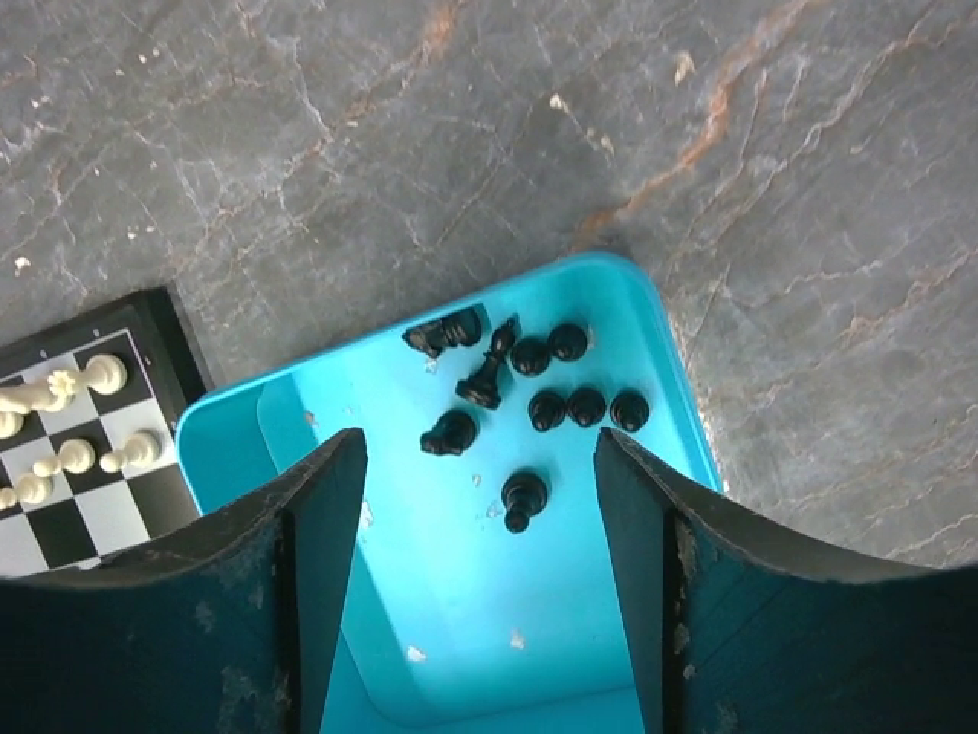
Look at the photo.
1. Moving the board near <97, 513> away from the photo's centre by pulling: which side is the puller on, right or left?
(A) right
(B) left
B
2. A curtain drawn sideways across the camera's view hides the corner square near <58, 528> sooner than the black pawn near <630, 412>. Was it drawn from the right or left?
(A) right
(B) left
B
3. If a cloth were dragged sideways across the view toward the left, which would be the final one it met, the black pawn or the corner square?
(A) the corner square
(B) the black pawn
A
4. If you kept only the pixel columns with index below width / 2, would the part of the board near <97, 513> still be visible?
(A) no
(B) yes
B
